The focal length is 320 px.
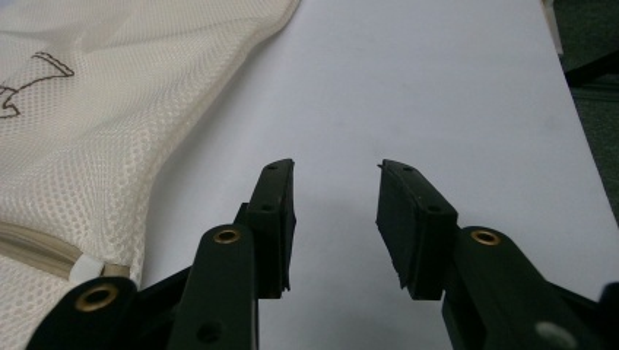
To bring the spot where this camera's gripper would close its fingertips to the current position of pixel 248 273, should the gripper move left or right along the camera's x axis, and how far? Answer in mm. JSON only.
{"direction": "left", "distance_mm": 20}

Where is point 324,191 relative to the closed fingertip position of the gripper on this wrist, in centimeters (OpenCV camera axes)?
(-0.1, 0.2, 5.2)

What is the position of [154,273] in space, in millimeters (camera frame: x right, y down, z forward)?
(-74, 47, 151)

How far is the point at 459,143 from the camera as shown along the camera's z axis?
0.561ft

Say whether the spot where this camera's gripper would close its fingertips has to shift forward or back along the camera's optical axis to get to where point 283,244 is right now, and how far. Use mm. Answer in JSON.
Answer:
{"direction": "back", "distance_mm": 35}

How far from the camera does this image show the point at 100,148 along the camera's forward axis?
171 millimetres

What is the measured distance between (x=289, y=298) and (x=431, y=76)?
0.530ft

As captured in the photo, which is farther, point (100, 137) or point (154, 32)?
point (154, 32)

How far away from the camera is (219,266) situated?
6.1 centimetres

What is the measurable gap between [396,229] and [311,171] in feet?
0.290

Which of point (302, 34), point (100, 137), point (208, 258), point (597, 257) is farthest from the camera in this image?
point (302, 34)

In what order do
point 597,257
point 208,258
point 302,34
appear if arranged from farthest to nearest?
point 302,34, point 597,257, point 208,258

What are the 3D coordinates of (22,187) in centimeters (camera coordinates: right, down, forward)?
(-15.4, 0.7, 17.0)

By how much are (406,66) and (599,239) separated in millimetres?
141

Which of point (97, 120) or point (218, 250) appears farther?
point (97, 120)

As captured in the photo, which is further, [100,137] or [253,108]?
[253,108]

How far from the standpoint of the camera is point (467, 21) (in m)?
0.236

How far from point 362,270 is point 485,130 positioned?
10.5cm

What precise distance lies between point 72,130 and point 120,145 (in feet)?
0.287

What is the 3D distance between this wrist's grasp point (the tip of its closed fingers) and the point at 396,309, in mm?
56

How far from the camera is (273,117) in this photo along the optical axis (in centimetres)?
20.4

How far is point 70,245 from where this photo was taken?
0.518 ft

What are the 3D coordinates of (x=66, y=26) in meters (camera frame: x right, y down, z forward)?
(-0.247, -0.151, 0.321)

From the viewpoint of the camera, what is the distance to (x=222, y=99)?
8.73 inches

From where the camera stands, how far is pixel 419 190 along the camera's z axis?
0.272 feet

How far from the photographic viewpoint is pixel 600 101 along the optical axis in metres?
1.181

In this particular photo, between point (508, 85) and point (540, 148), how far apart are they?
0.164ft
